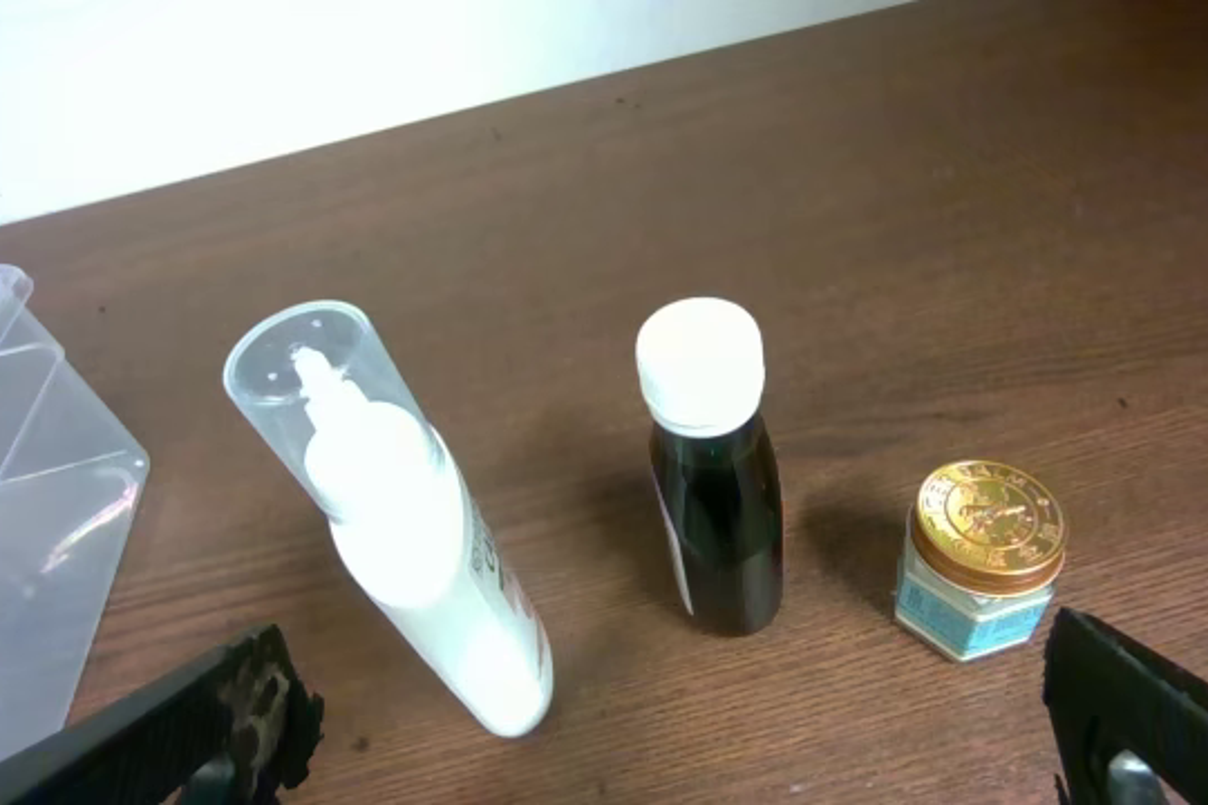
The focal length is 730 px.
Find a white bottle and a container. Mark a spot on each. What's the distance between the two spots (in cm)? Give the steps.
White bottle: at (316, 387), depth ≈ 14.1 cm
Container: at (983, 557), depth ≈ 18.8 cm
Offset in the image plane ≈ 15.8 cm
Depth offset = 18.8 − 14.1 = 4.7 cm
Total distance = √(offset in the image plane² + depth offset²) = √(15.8² + 4.7²) = 16.5 cm
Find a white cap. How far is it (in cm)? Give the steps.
Location: (699, 338)
Edge pixels: (690, 301), (713, 435)
Size in the image = √((713 − 690)² + (435 − 301)²) = 136 px
Physical size ≈ 3.4 cm
Distance from the camera = focal length × physical size ÷ size in the image = 730 × 3.4 ÷ 136 = 18.2 cm
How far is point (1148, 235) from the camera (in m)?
0.345
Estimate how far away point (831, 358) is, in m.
0.319
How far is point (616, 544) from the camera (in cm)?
26.9
